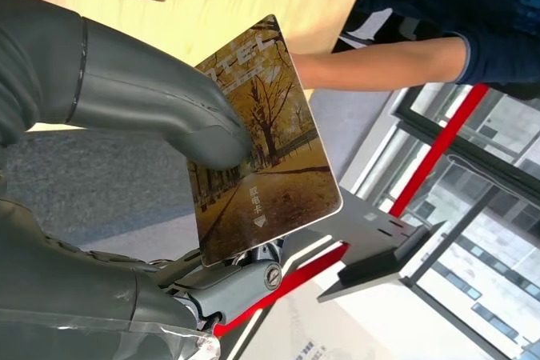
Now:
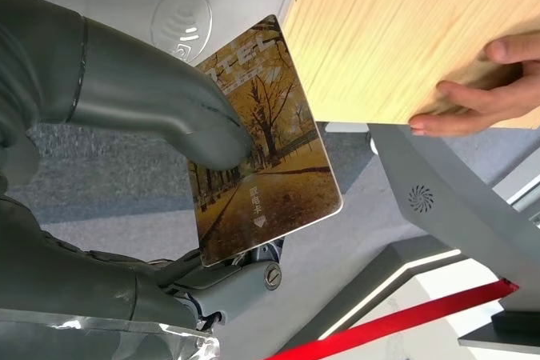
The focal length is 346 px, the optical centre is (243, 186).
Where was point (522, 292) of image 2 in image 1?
[353, 248]
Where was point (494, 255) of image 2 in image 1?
[331, 224]
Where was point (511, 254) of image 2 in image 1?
[341, 220]
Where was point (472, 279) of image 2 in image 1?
hidden
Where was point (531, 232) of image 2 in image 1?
[352, 200]
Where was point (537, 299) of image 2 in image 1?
[363, 250]
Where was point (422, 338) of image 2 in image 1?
[317, 318]
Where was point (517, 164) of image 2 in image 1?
[355, 154]
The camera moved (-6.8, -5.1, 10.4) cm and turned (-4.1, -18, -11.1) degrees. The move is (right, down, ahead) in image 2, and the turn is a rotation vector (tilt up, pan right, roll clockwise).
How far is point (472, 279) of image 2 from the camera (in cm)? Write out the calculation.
In image 1: hidden, so can't triangulate
Estimated depth ≈ 307.8 cm
